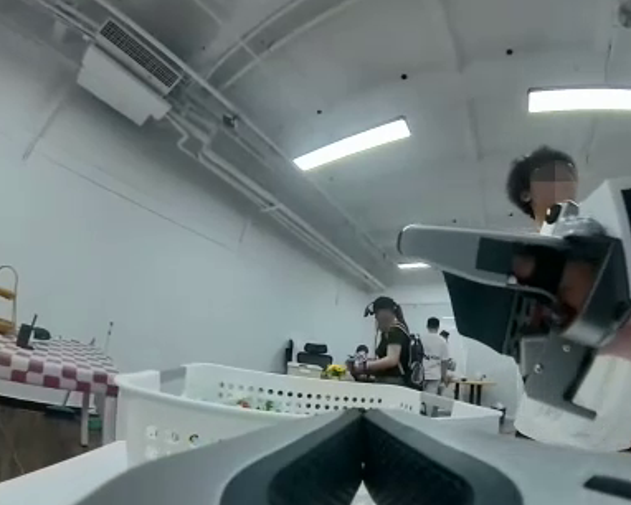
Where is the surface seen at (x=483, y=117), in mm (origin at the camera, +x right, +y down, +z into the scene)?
(1822, -1624, 2332)

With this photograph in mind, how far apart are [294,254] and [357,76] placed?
2736 mm

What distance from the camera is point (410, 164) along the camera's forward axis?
332.4 centimetres

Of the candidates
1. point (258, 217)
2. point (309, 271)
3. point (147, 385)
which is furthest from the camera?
point (309, 271)

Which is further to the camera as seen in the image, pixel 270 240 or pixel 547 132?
pixel 270 240

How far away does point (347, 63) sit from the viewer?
87.56 inches

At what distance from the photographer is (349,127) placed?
9.862 ft

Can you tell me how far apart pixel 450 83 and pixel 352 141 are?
4.171 ft

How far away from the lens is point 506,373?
132.78 inches

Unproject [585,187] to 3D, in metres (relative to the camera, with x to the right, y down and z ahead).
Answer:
(4.024, -1.211, 2.489)

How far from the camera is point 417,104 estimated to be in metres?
2.473

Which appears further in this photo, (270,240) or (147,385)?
(270,240)

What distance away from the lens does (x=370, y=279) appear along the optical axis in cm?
521.8

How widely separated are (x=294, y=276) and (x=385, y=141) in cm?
267.8

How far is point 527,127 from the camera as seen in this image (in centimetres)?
219.1

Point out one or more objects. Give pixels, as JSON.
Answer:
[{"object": "basket", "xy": [225, 391]}]

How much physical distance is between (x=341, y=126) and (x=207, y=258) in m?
2.282

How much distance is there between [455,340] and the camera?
4.235 m
